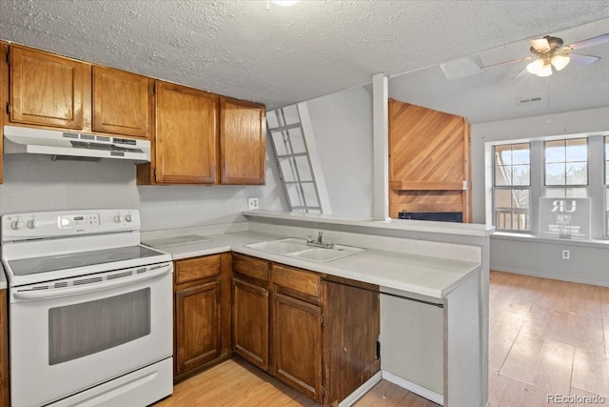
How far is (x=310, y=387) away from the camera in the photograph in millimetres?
1911

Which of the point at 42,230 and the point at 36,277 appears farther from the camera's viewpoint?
the point at 42,230

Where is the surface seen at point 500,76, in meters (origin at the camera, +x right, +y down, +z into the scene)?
(2.26, -1.46, 3.65)

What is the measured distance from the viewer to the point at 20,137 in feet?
5.97

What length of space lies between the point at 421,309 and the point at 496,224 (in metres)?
4.43

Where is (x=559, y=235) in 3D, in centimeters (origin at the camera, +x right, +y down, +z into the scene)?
(385, 49, 477)

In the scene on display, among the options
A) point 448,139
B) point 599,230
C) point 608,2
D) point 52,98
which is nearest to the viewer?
point 608,2

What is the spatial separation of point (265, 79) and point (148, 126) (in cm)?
94

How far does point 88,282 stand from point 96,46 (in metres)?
1.37

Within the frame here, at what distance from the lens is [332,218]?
250 centimetres

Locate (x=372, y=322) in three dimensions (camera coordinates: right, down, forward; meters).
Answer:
(0.46, 0.81, 2.16)

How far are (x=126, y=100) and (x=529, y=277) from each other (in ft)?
18.4

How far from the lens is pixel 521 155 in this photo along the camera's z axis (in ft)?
17.1

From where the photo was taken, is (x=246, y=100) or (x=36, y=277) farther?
(x=246, y=100)

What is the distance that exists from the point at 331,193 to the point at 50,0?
3.87 m

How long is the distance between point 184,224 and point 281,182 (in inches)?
52.2

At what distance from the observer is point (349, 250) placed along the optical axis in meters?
2.29

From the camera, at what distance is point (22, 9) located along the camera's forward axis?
1.48 meters

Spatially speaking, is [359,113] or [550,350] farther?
[359,113]

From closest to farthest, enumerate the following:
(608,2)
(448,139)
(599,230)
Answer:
1. (608,2)
2. (599,230)
3. (448,139)

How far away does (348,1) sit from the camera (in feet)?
4.75

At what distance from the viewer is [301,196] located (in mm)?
3941

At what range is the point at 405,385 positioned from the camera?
2.15 m
